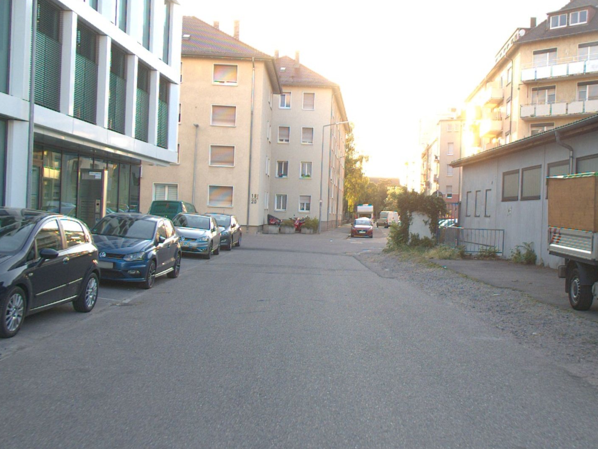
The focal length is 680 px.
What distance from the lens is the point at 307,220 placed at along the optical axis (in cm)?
5445

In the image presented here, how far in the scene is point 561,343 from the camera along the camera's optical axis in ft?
27.6

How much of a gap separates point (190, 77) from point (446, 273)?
3468cm

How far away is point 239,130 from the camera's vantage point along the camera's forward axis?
161 ft

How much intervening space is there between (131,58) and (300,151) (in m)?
40.4

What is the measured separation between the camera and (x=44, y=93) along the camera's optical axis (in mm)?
19371

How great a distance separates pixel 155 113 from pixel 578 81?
3599 centimetres

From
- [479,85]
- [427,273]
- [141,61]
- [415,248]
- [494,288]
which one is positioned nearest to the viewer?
[494,288]

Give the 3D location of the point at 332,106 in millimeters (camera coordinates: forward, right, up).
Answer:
(70434, 3524, 11672)

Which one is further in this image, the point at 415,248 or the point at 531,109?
the point at 531,109

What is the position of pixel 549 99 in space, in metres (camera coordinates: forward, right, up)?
(56.17, 21.10, 10.06)

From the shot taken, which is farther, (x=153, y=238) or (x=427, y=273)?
(x=427, y=273)

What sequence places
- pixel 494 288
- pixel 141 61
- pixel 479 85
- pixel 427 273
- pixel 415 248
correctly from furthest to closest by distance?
pixel 479 85
pixel 415 248
pixel 141 61
pixel 427 273
pixel 494 288

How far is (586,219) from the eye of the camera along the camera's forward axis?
10.5 metres

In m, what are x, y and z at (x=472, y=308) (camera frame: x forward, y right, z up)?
(11.82, 3.05, -1.42)

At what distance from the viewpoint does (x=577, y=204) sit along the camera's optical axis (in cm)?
1093

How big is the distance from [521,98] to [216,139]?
25.0 metres

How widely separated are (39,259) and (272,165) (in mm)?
57034

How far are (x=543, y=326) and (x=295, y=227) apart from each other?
43394 mm

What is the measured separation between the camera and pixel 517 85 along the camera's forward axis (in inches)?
2179

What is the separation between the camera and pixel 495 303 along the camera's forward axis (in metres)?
12.3

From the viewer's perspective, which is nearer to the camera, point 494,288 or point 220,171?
point 494,288

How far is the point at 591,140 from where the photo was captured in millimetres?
17408
